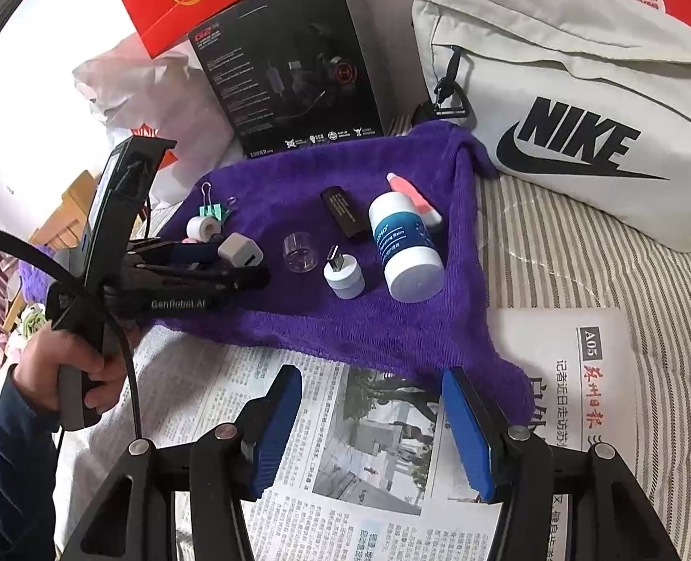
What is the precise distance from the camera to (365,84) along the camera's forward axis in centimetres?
29.5

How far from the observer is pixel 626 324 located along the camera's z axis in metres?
0.122

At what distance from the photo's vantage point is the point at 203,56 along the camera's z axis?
0.949ft

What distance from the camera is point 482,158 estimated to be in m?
0.233

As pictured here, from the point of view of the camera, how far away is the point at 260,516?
13.5cm

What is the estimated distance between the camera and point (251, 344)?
210mm

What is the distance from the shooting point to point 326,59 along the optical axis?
0.279 metres

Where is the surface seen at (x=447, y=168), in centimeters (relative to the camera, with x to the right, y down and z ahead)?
(8.4, -9.6, 23.9)

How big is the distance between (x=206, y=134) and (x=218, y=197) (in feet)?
0.341

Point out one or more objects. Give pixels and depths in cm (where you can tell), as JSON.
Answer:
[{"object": "Nike bag", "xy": [590, 118], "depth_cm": 13.8}, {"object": "striped bed", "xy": [616, 303], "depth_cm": 14.2}, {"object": "wall", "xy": [25, 79]}]

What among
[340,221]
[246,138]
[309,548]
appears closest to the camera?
[309,548]

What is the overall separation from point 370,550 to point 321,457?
2.36 inches

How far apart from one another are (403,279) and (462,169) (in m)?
0.114

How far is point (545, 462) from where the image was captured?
0.055 meters

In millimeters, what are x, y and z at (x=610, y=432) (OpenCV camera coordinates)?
(133, 77, 98)

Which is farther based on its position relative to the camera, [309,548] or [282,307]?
[282,307]

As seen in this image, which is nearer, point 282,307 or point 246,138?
point 282,307

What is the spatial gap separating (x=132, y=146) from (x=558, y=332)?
25.9 cm
